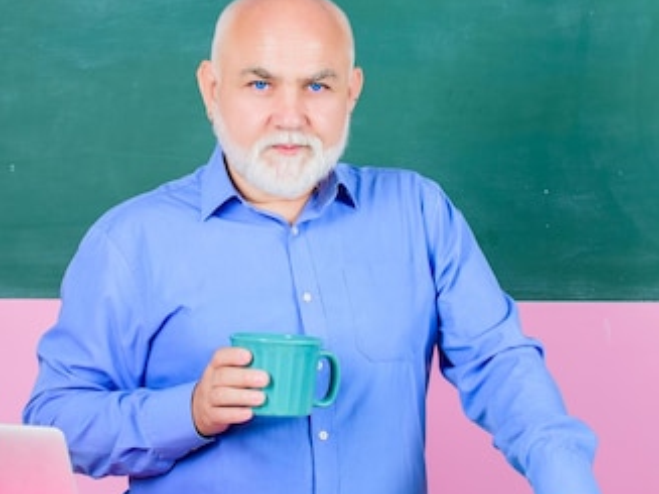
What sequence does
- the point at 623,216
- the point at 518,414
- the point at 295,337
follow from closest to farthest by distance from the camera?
the point at 295,337, the point at 518,414, the point at 623,216

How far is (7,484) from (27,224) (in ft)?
5.72

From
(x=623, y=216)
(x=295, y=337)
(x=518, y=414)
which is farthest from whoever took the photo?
(x=623, y=216)

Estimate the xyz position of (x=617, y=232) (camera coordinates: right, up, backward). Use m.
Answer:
(0.54, 0.03, -3.42)

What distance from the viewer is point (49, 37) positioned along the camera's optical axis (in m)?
3.48

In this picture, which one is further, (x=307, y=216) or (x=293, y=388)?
(x=307, y=216)

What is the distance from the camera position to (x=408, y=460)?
2.60m

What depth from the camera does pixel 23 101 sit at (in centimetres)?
348

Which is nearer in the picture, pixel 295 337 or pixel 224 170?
pixel 295 337

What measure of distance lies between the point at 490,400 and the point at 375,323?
20 centimetres

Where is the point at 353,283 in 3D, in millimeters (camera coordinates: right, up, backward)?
(35, -53, -2633)

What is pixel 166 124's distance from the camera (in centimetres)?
347

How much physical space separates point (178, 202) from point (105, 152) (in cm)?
82

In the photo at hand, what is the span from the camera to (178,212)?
267 cm

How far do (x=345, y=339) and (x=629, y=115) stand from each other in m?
1.05

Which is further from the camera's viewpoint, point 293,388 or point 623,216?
point 623,216

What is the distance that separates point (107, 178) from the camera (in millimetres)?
3473

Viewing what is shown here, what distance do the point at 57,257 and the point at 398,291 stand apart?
41.1 inches

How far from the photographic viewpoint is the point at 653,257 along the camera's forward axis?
3.42 metres

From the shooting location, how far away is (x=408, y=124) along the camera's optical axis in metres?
3.44

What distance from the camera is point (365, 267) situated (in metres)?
2.66

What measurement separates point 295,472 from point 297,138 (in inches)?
18.7

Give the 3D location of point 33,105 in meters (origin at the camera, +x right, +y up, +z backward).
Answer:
(-0.57, 0.27, -3.48)
